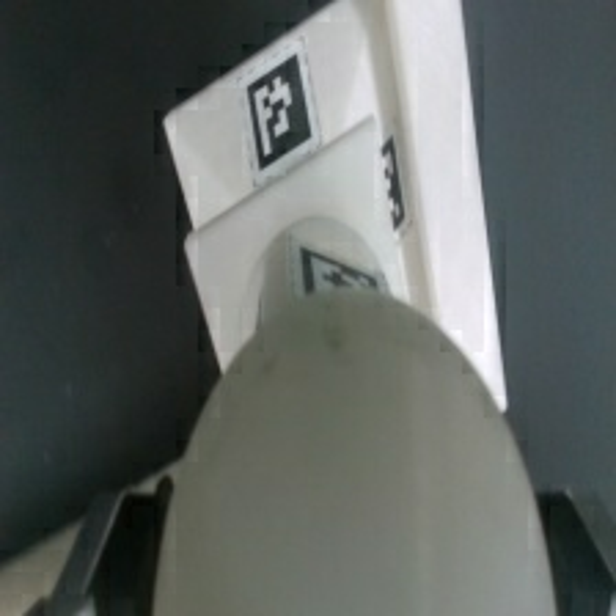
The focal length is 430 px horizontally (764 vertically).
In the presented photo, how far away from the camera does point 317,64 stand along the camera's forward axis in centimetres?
17.4

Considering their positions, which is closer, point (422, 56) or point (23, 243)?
point (422, 56)

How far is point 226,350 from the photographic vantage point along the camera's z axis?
0.142 meters

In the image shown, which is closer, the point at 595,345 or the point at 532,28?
the point at 532,28

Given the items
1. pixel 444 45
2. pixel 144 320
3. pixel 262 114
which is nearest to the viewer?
pixel 444 45

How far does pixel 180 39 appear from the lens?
0.174 metres

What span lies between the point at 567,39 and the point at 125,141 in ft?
0.607

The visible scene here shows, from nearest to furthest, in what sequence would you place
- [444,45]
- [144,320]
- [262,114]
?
[444,45] < [262,114] < [144,320]

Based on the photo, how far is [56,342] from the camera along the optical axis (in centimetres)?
20.2

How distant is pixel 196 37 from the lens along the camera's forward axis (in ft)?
0.571

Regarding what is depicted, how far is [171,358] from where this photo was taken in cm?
20.6

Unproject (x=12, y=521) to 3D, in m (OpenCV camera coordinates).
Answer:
(-0.154, 0.063, 0.224)

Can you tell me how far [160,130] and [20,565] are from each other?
152 mm

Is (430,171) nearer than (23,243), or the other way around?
(430,171)

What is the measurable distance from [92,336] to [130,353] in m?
0.018

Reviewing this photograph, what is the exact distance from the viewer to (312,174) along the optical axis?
13.0 centimetres

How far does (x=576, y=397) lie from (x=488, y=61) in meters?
0.106

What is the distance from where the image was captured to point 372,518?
6.3 centimetres

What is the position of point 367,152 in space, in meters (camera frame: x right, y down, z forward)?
(0.016, -0.025, 0.128)

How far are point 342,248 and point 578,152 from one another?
0.417 feet

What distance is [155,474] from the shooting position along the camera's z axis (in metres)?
0.220

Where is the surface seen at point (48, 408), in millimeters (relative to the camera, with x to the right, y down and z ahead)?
(-127, 29, 210)

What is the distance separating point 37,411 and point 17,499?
3.3 centimetres
